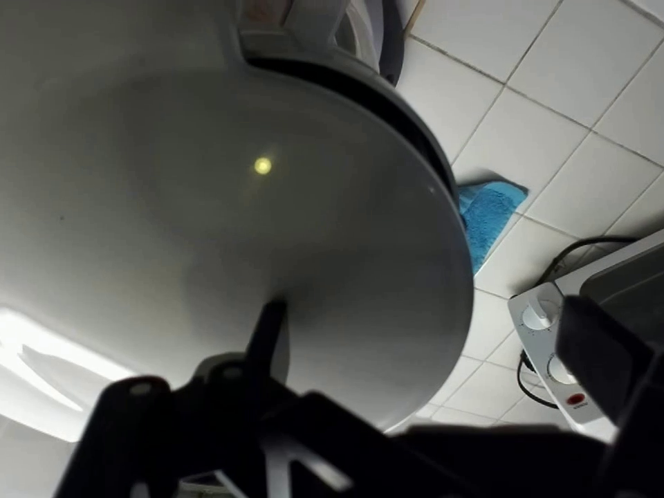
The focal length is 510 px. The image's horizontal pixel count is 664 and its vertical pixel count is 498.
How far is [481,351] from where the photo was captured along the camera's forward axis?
2.282 feet

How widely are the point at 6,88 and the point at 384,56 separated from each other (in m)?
0.355

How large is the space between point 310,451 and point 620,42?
51.0cm

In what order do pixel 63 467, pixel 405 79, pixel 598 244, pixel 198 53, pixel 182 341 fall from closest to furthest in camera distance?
1. pixel 198 53
2. pixel 182 341
3. pixel 405 79
4. pixel 63 467
5. pixel 598 244

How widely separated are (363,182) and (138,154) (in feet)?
0.190

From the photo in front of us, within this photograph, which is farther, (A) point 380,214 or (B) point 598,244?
(B) point 598,244

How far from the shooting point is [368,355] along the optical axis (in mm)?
167

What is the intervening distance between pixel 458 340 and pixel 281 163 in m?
0.082

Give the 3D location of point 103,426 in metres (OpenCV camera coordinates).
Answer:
(-0.043, 0.034, 0.096)

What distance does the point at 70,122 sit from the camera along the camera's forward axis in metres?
0.124

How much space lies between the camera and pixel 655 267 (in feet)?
1.855

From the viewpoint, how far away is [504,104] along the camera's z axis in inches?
19.16

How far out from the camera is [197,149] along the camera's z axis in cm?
12.8

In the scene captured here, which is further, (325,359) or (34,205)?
(325,359)

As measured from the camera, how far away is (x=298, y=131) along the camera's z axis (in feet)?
0.408

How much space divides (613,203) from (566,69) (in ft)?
0.580

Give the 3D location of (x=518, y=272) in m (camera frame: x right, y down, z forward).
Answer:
(0.226, 0.028, 0.616)

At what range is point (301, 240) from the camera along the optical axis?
14.3cm

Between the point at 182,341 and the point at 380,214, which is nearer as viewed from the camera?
the point at 380,214

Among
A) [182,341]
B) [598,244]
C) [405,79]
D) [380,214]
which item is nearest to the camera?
[380,214]

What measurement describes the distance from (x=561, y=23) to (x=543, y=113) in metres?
0.082

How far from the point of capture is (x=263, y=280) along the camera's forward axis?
0.151 m

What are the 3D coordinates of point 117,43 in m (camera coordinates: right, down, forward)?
(-0.048, -0.046, 0.114)
